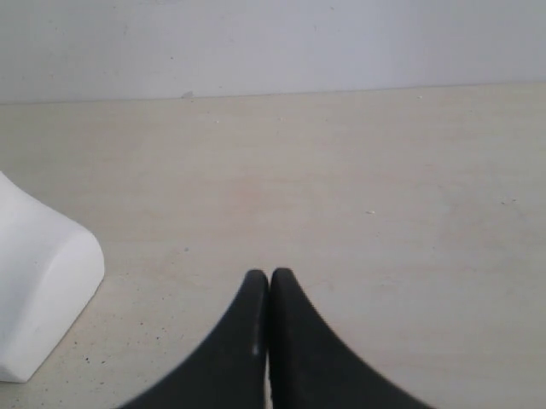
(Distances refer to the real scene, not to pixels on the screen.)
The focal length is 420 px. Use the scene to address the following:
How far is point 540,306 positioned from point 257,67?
0.498 m

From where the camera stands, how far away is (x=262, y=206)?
44.7 cm

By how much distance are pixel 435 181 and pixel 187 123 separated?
360 mm

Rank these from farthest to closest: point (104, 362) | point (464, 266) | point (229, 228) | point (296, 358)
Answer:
point (229, 228) → point (464, 266) → point (104, 362) → point (296, 358)

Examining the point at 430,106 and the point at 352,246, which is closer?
the point at 352,246

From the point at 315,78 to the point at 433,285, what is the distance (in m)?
0.415

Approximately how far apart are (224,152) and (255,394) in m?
0.497

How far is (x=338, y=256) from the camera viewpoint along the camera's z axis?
379 mm

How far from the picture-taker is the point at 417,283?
1.141 feet

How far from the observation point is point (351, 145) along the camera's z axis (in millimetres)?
539

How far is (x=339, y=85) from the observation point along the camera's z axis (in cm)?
67.1

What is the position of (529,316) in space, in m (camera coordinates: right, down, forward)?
(0.192, 0.096, 0.317)

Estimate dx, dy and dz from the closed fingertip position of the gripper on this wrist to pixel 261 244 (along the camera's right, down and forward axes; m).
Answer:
(-0.009, 0.022, 0.279)

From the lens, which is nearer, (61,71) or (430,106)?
(430,106)

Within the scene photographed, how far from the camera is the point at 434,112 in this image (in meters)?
0.594

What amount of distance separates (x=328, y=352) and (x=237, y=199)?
0.388m

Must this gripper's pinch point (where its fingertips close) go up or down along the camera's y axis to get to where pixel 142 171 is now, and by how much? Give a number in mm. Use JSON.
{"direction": "up", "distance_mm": 52}

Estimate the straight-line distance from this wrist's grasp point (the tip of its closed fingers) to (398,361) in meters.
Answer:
0.214

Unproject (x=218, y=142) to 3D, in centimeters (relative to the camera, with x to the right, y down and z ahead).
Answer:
(-7.2, -6.2, 57.0)

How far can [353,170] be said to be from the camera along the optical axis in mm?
489

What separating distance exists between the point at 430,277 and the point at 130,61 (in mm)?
562

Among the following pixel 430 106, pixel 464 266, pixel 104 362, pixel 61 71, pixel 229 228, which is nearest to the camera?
pixel 104 362

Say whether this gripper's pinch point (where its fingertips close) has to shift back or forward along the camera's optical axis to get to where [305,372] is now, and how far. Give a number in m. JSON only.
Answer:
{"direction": "back", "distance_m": 0.051}

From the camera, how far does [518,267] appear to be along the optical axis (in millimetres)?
355

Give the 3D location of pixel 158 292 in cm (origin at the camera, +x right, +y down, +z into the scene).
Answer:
(-9.7, 9.0, 36.1)

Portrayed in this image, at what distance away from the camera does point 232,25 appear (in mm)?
631
